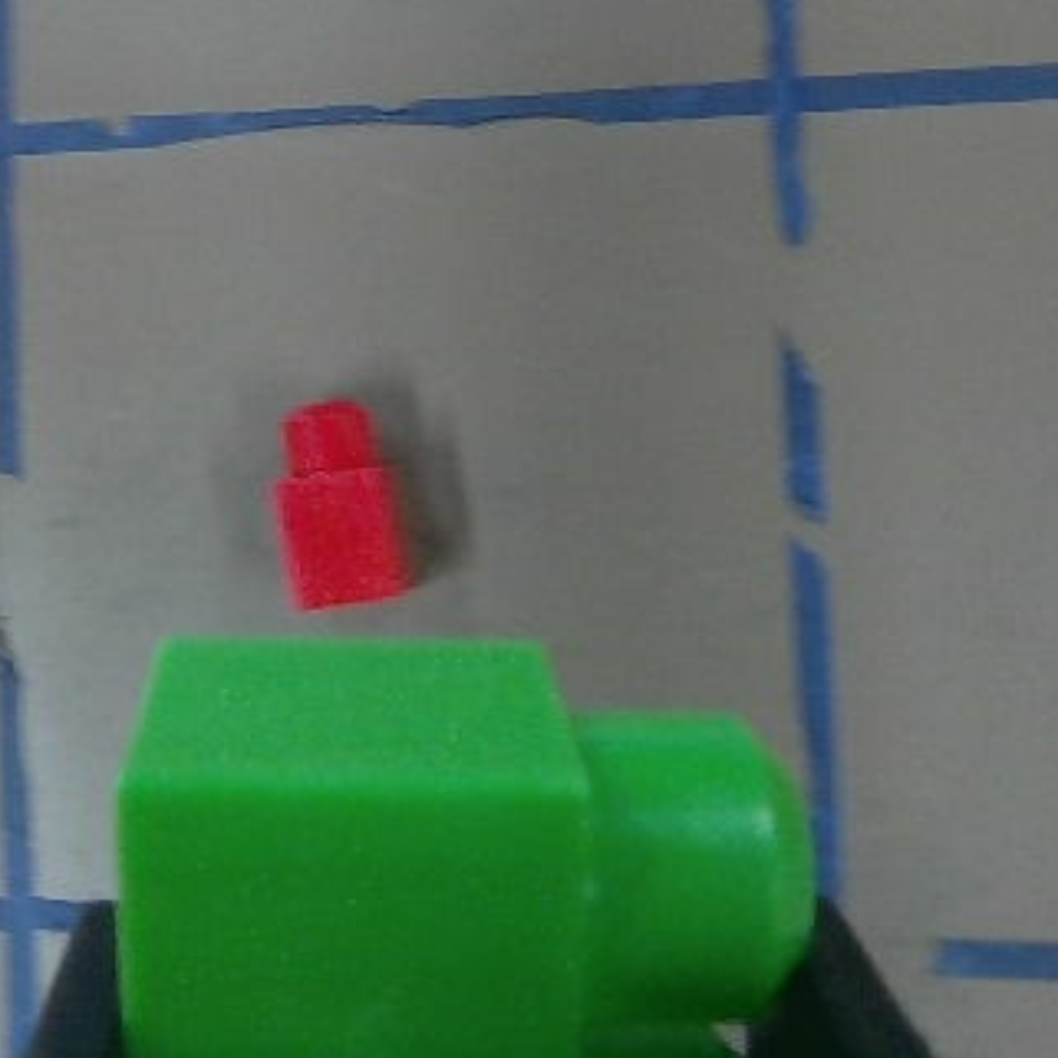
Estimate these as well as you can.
Query: I need the length of the red block located at <341, 525>.
Result: ~5.6 centimetres.
Query: Not the length, the width: how wide is the red block located at <341, 525>?
Result: ~3.2 centimetres.
Query: Please report the distance between the lens and the green block located at <443, 921>.
Result: ~12.7 centimetres.
